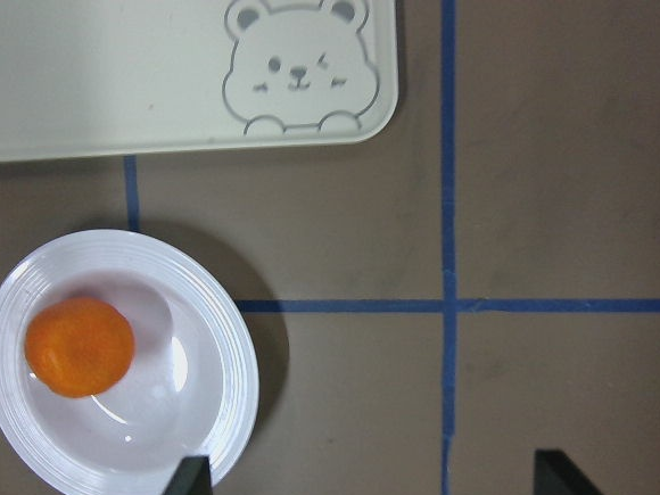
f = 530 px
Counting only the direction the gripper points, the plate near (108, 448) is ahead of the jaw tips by 257 mm.
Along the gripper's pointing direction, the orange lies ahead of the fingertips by 203 mm.
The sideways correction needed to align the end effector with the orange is 185 mm to the left.
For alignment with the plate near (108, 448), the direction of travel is left.
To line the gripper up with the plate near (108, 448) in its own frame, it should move 192 mm to the left and 114 mm down.
